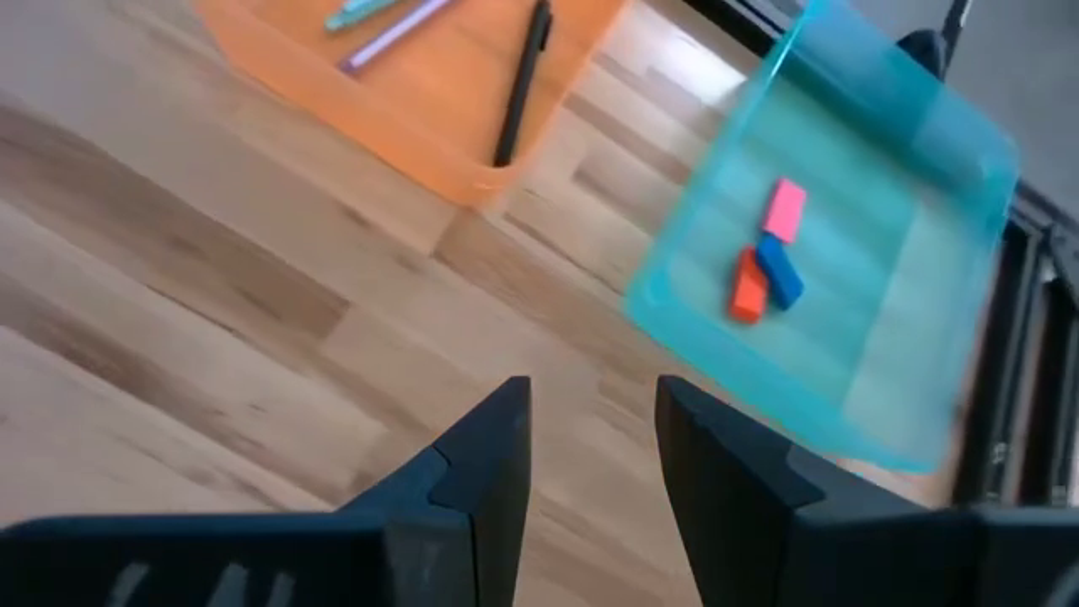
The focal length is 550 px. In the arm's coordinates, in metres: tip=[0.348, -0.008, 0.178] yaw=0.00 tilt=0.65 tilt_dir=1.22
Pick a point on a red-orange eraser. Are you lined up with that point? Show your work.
Red-orange eraser: at (747, 289)
Where the gripper would land if lowered straight down: (481, 425)
Error right in the image ≈ 0.168 m
Error up in the image ≈ 0.087 m
Image right, in the arm's axes = (cos(yaw), sin(yaw)) = (cos(0.00), sin(0.00)) = (1.000, 0.000)
Image up, in the arm's axes = (-sin(yaw), cos(yaw)) = (0.000, 1.000)
Move = error right × image right + error up × image up = 0.168 × (1.000, 0.000) + 0.087 × (0.000, 1.000) = (0.168, 0.087) m
Target = tip + move = (0.348, -0.008) + (0.168, 0.087) = (0.516, 0.079) m
Distance to move = √(0.168² + 0.087²) = 0.189 m
Lined up (within 0.02 m)? 0.189 ≥ 0.02, so no
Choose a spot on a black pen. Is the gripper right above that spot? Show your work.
Black pen: at (525, 93)
Where the gripper would land if lowered straight down: (481, 425)
Error right in the image ≈ 0.020 m
Error up in the image ≈ 0.202 m
Image right, in the arm's axes = (cos(yaw), sin(yaw)) = (cos(0.00), sin(0.00)) = (1.000, 0.000)
Image up, in the arm's axes = (-sin(yaw), cos(yaw)) = (0.000, 1.000)
Move = error right × image right + error up × image up = 0.020 × (1.000, 0.000) + 0.202 × (0.000, 1.000) = (0.020, 0.202) m
Target = tip + move = (0.348, -0.008) + (0.020, 0.202) = (0.368, 0.194) m
Distance to move = √(0.020² + 0.202²) = 0.203 m
Lined up (within 0.02 m)? 0.203 ≥ 0.02, so no
